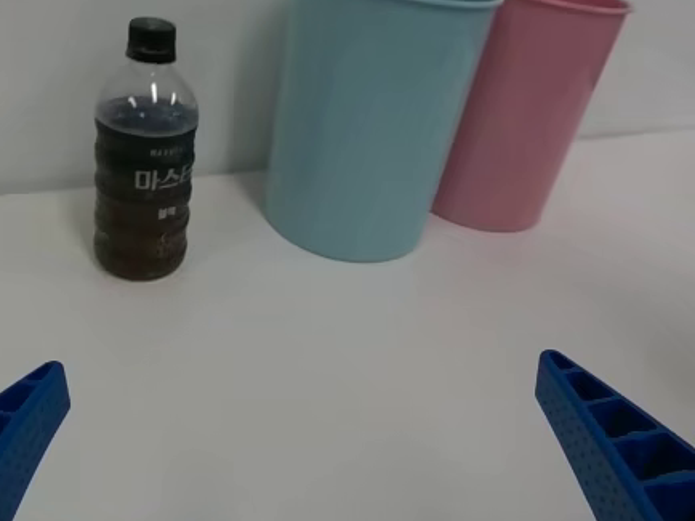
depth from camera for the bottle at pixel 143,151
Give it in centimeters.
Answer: 40.7 cm.
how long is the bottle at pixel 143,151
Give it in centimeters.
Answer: 18.6 cm.
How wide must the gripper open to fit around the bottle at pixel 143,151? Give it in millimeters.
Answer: 65 mm.
